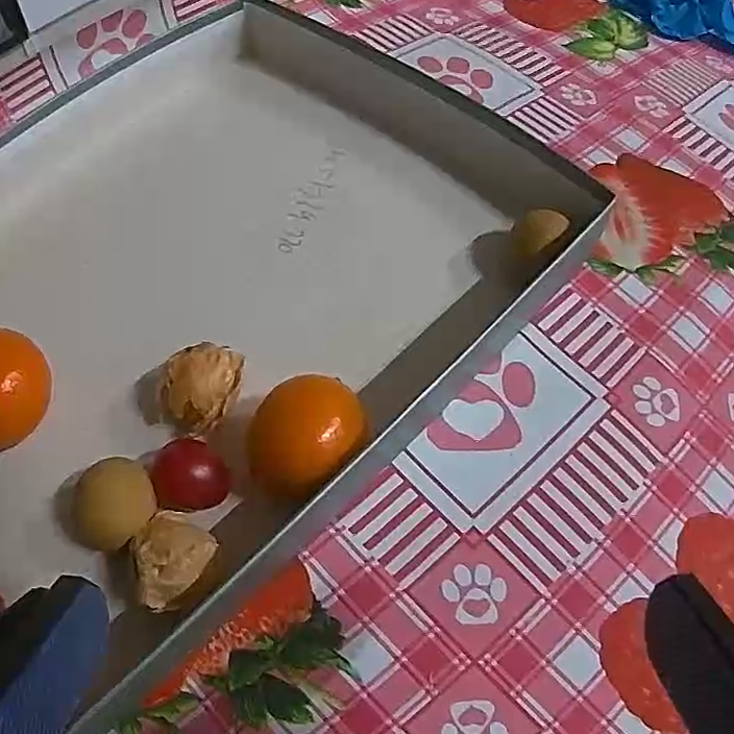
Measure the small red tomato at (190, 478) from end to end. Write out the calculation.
Physical size ≈ 2.1 cm
Edges: (190, 438), (190, 510)
Apparent size = 510 − 438 = 72 px
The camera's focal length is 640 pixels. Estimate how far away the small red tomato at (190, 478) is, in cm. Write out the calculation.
Distance from the camera = focal length × physical size / apparent size = 640 × 2.1 / 72 = 18.7 cm
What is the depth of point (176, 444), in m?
0.182
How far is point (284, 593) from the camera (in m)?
0.184
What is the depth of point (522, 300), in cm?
19.3
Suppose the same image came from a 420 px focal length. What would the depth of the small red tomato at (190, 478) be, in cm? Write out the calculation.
Distance from the camera = focal length × physical size / apparent size = 420 × 2.1 / 72 = 12.2 cm
